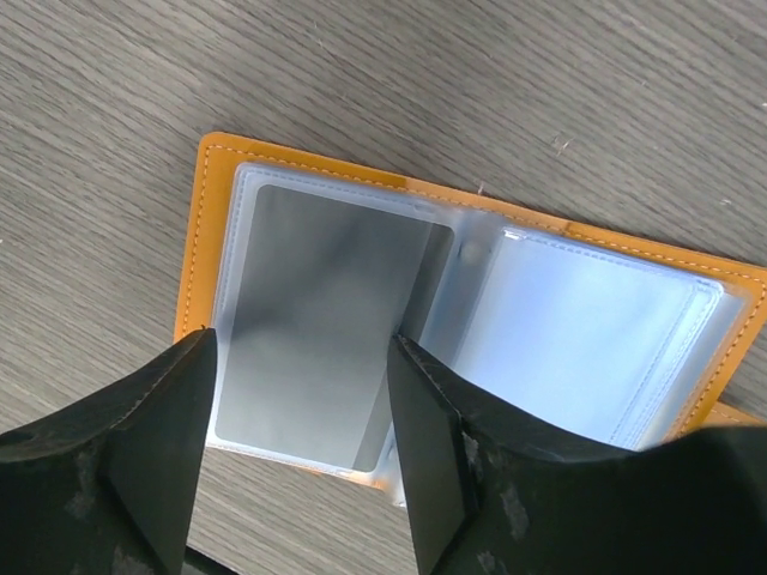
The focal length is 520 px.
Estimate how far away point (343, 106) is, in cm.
13.9
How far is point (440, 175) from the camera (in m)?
0.14
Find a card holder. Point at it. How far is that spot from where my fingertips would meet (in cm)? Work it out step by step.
Where the fingertips would meet: at (296, 348), depth ≈ 14.9 cm
Card holder: at (595, 326), depth ≈ 13.7 cm
Forward = object depth − fingertip depth = 13.7 − 14.9 = -1.2 cm
Right of the fingertips ≈ 8.0 cm
Down from the fingertips ≈ -0.7 cm
Distance = √(forward² + right² + down²) = √((-1.2)² + 8.0² + (-0.7)²) = 8.1 cm
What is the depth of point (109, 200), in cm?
15.9
